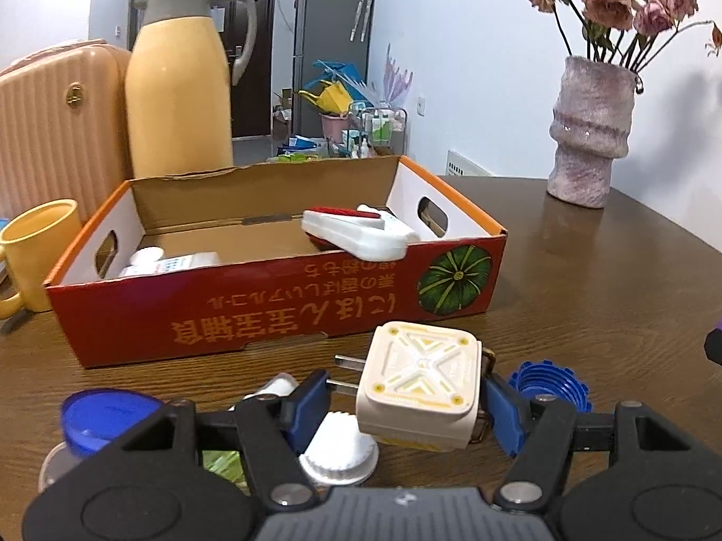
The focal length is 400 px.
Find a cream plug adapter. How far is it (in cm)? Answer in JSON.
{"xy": [419, 394], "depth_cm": 12.6}
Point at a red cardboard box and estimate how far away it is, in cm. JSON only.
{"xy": [282, 300], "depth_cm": 23.7}
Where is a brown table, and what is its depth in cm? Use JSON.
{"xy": [645, 273], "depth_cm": 41.0}
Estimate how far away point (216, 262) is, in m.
0.27
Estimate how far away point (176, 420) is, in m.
0.08
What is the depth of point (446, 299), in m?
0.29
